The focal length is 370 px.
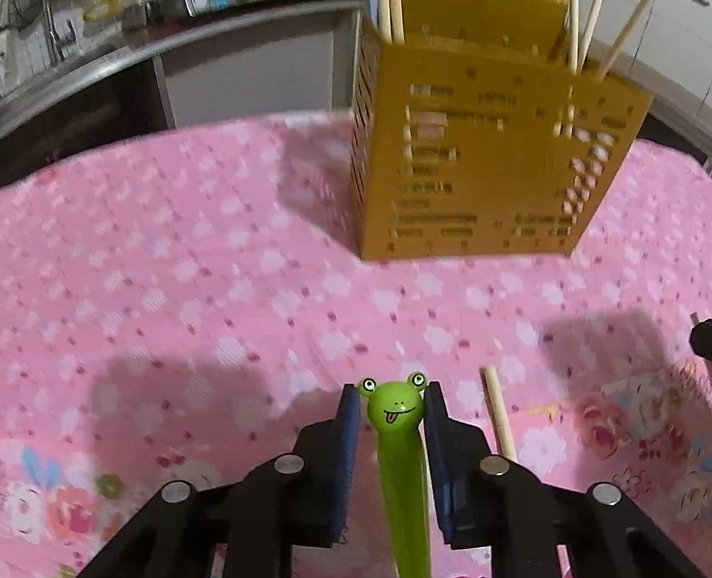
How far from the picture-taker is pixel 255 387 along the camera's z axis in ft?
0.55

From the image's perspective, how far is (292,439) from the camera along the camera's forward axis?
153mm

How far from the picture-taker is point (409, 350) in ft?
0.60

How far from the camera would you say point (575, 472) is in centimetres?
14.1

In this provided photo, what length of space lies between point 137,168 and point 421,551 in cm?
33.8

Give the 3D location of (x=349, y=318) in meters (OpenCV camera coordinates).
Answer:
(-0.004, 0.015, 0.192)

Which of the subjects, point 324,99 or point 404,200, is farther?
point 324,99

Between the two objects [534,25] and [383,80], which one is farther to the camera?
[534,25]

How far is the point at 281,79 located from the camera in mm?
968

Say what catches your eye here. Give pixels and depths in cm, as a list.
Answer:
- yellow slotted utensil holder (486, 149): 16.3 cm
- pink floral cloth (149, 281): 20.1 cm
- green frog-handled utensil (403, 480): 10.3 cm

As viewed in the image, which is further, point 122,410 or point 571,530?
point 122,410

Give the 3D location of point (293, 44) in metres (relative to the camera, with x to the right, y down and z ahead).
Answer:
(-0.196, -0.710, 0.902)

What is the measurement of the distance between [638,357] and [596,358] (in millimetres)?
37

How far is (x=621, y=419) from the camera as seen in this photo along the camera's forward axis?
0.513 ft

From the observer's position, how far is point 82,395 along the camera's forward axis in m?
0.15

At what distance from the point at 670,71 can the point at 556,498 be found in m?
1.67

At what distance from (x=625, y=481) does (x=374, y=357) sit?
0.15 metres

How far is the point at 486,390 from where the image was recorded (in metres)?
0.17
